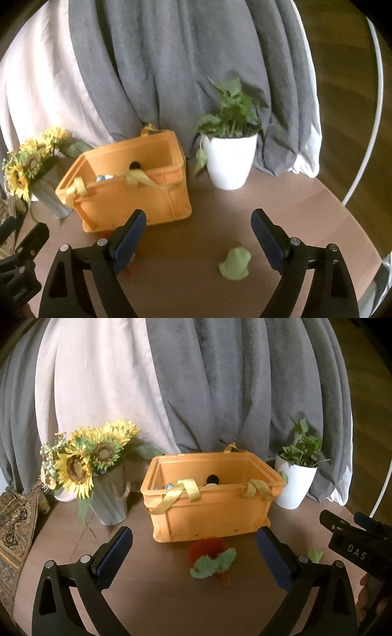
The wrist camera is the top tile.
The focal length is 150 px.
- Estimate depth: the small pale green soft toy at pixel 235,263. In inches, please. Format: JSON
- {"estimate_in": 8.0}
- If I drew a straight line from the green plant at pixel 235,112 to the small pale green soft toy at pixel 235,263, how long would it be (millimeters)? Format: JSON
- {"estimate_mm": 281}
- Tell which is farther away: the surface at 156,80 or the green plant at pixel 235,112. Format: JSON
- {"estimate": "surface at 156,80"}
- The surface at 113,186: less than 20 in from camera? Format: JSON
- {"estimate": true}
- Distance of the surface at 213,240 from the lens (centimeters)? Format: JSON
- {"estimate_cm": 28.0}
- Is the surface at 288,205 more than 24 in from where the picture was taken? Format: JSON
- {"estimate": false}
